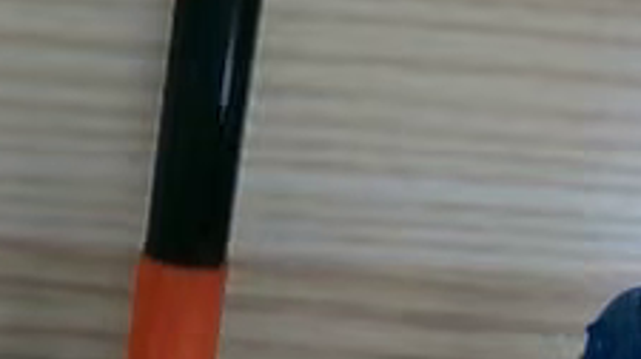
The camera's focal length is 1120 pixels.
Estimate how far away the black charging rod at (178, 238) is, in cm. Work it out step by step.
Real size: about 1.1 cm
Endpoints: (146, 234), (225, 244)
Size in pixels = sqrt((225 - 146)^2 + (244 - 234)^2) = 80 px
Distance from the camera = focal length * real size / size in pixels = 1120 * 1.1 / 80 = 15.4 cm
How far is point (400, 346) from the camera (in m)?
0.191
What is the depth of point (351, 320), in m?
0.189
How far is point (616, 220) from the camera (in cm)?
18.5
